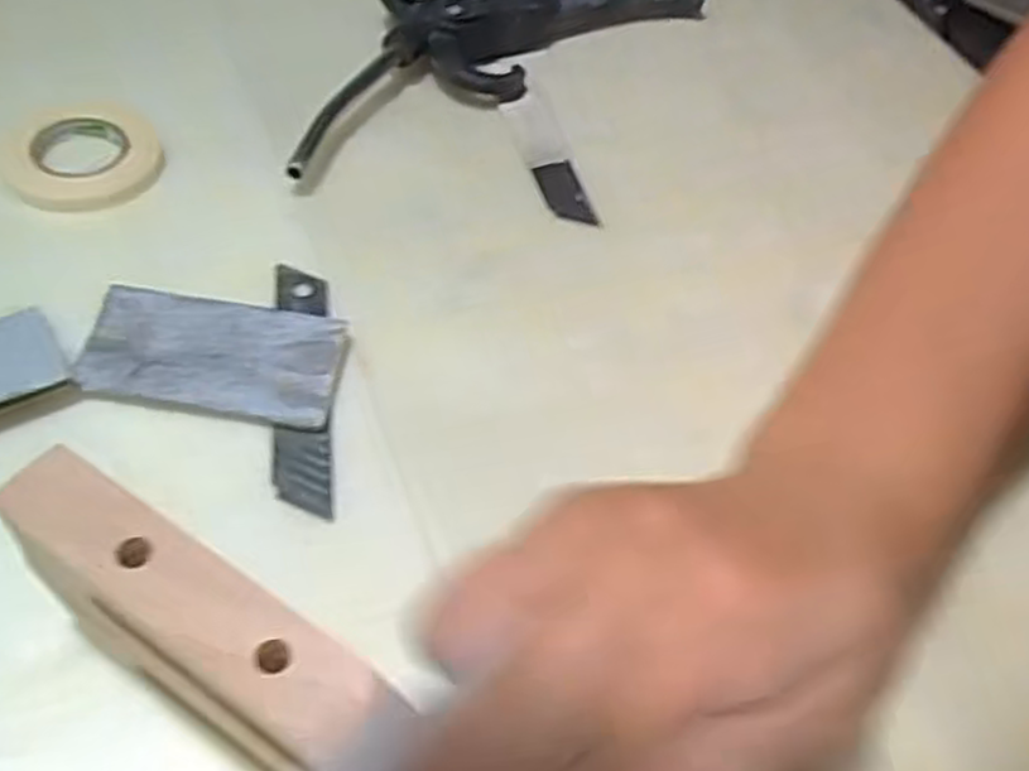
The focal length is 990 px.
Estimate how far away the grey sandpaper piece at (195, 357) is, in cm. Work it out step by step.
Edges: (85, 339), (340, 380)
Real size ≈ 8.1 cm
Size in the image = √((340 − 85)² + (380 − 339)²) = 258 px
Depth = focal length × real size / size in the image = 990 × 8.1 / 258 = 31.1 cm
